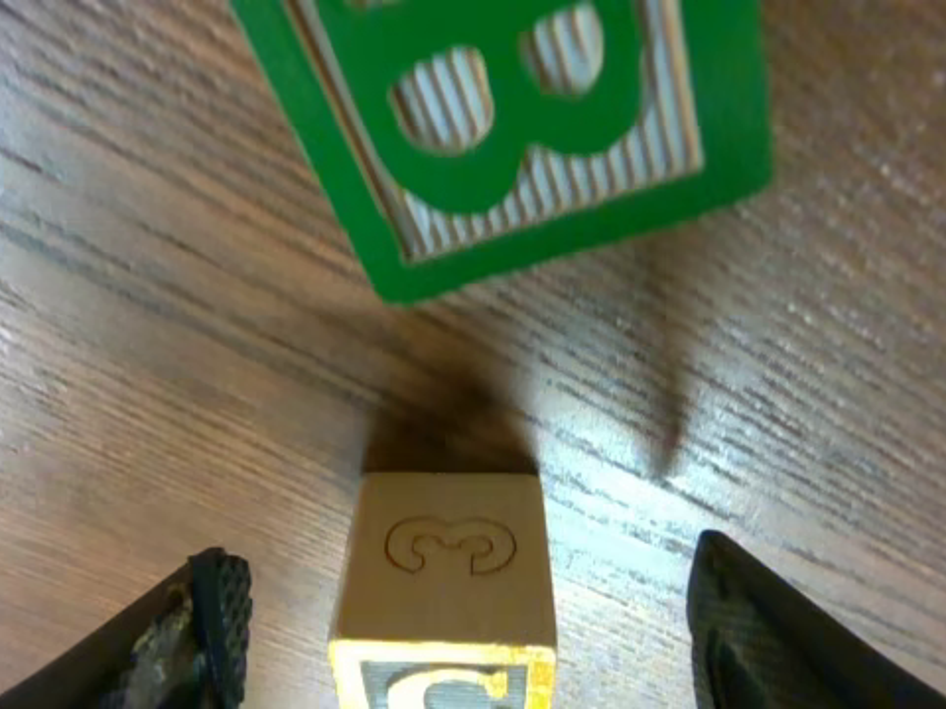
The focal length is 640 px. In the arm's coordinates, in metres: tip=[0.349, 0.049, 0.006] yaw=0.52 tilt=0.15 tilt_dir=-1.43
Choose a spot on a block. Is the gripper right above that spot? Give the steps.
Block: pixel (442, 629)
Going straight down, the gripper lands at: (440, 582)
Gap right in the image ≈ 0.001 m
Gap up in the image ≈ 0.008 m (measured parallel to the ground, though from here the point appears below the landing spot)
Image right, in the arm's axes = (cos(yaw), sin(yaw)) = (cos(0.52), sin(0.52)) = (0.868, 0.497)
Image up, in the arm's axes = (-sin(yaw), cos(yaw)) = (-0.497, 0.868)
Move = gap right × image right + gap up × image up = 0.001 × (0.868, 0.497) + 0.008 × (-0.497, 0.868) = (-0.003, 0.007) m
Goal = tip + move = (0.349, 0.049) + (-0.003, 0.007) = (0.346, 0.056) m
Length of the move = √((-0.003)² + 0.007²) = 0.008 m
Lined up (within 0.02 m)? 0.008 < 0.02, so yes
